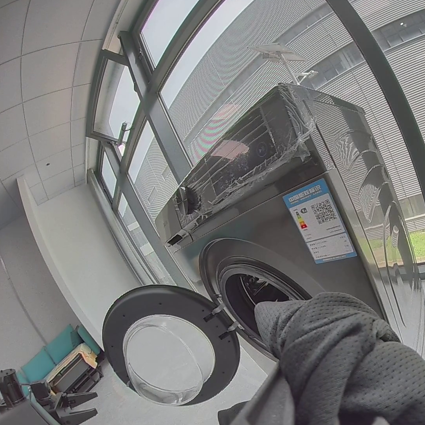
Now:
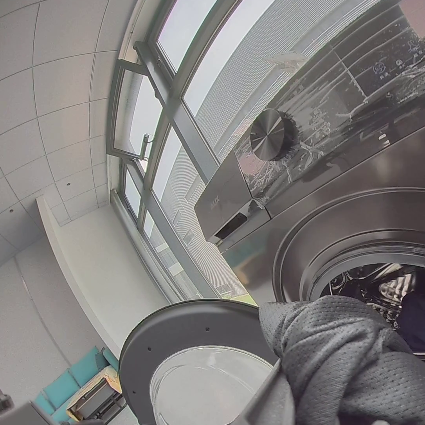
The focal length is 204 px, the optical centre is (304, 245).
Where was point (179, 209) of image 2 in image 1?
[151, 193]
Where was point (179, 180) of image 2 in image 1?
[151, 166]
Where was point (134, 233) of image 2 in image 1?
[108, 213]
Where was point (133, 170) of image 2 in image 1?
[110, 153]
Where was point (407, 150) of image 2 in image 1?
[240, 223]
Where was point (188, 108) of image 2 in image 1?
[163, 102]
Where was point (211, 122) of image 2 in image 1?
[183, 119]
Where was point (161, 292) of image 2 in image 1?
[132, 270]
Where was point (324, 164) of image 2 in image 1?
[209, 221]
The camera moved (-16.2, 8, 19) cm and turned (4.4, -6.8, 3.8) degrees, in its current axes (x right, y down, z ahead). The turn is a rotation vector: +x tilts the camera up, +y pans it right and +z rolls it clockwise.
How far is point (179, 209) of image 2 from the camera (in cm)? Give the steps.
Match in image 1: (151, 193)
Lens distortion: too large to triangulate
Depth ≈ 200.8 cm
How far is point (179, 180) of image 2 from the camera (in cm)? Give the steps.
Match in image 1: (151, 166)
Lens distortion: too large to triangulate
Depth ≈ 173.7 cm
